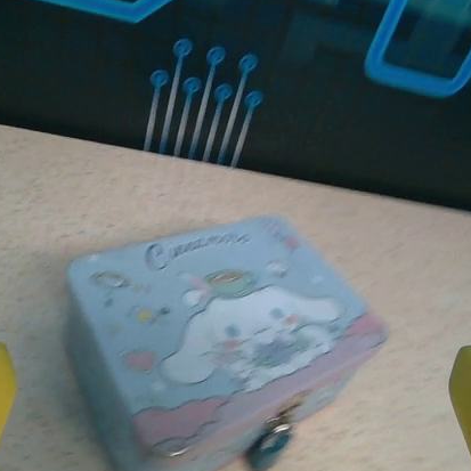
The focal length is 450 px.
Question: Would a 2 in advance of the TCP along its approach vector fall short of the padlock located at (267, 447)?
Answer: yes

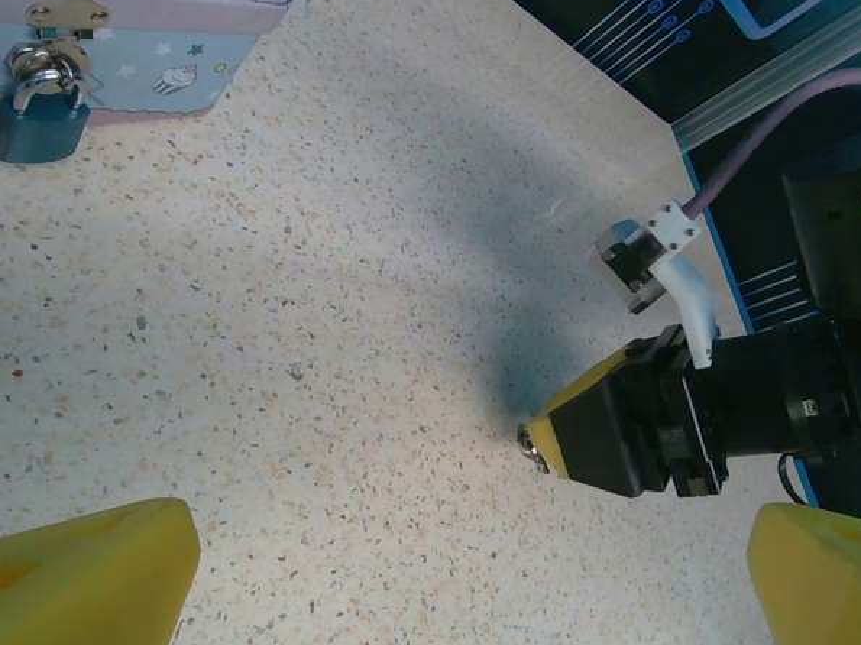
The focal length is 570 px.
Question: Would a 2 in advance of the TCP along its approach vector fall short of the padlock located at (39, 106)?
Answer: yes

